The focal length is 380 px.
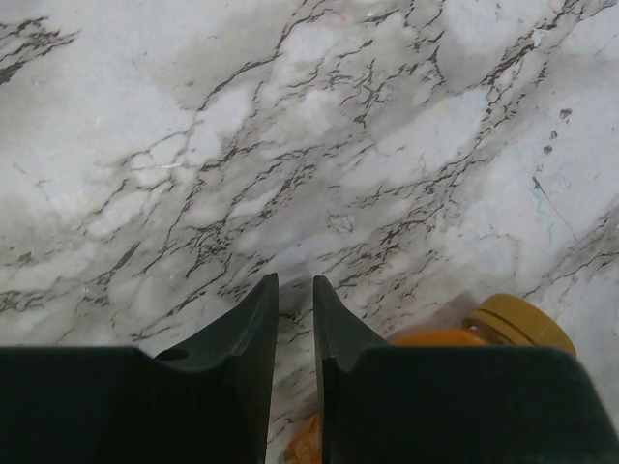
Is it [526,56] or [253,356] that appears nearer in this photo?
[253,356]

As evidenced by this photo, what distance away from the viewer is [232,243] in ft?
0.489

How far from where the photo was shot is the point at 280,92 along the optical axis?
0.477ft

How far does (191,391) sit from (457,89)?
6.37 inches

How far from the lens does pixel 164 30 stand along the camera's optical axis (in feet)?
0.436

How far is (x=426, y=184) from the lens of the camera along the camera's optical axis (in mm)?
166

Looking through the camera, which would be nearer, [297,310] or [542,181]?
[297,310]

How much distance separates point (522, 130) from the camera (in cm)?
17.4

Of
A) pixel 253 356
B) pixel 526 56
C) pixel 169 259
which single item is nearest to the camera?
pixel 253 356

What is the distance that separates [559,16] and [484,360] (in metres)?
0.201

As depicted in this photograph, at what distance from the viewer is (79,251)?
0.447 ft

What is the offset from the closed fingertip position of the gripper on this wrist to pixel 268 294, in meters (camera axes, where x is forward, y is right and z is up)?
(-0.024, -0.008, 0.000)

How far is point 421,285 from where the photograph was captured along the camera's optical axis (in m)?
0.172

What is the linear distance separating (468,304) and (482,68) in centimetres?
10.7

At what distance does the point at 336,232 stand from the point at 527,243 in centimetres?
9.8

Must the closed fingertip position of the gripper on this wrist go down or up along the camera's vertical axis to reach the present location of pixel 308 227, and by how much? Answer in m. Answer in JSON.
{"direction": "up", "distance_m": 0.023}

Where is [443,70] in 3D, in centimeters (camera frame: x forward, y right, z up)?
(16.0, 5.6, 7.1)

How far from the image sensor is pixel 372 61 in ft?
0.500

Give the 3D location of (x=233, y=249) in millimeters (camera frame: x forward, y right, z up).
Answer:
(149, -31, -5)

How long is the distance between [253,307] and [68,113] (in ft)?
0.310

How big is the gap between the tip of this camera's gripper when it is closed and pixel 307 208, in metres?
0.031

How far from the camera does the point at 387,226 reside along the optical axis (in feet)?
0.538

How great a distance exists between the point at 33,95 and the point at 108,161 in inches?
1.22

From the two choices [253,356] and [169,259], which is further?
[169,259]

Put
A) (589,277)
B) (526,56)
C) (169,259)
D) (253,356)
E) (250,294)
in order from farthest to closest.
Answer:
(589,277)
(526,56)
(169,259)
(250,294)
(253,356)

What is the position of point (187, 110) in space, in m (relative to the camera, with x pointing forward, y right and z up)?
(0.138, -0.046, 0.046)

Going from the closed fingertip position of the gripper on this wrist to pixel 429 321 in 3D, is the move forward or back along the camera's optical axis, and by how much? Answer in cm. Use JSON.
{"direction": "forward", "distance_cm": 2.7}
